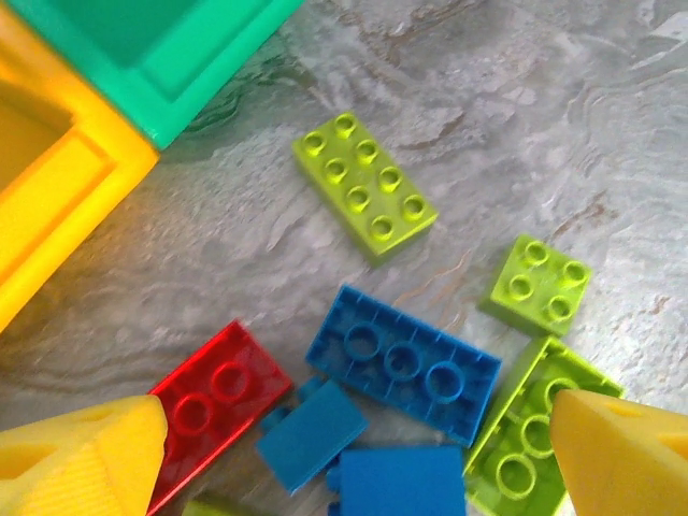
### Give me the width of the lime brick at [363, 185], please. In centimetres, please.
It's about 3.3 centimetres across.

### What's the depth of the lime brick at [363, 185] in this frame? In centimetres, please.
17.6 centimetres from the camera.

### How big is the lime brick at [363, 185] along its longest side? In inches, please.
around 2.5 inches

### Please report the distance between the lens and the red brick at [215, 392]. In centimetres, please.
It's about 14.6 centimetres away.

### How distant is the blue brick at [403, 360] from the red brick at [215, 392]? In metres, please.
My estimate is 0.068 metres.

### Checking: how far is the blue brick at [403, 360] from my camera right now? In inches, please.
About 6.2 inches from the camera.

